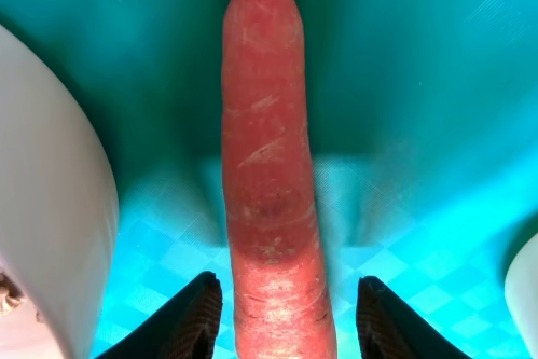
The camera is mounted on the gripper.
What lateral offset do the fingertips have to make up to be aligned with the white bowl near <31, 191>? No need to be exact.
Left 4 centimetres.

